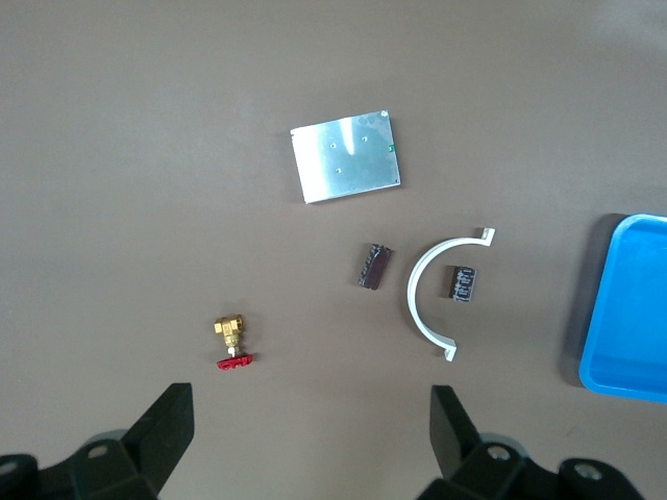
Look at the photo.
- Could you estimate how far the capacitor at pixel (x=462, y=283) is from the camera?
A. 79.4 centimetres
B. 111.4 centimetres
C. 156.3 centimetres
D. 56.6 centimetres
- D
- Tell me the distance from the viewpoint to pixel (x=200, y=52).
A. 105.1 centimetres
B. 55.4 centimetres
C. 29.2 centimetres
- B
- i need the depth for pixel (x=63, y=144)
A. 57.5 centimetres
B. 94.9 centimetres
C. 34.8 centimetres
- A
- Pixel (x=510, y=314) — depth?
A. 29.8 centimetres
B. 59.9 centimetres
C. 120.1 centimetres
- B
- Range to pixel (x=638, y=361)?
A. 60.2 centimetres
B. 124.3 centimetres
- A
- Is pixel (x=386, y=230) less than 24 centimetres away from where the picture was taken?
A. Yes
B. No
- B
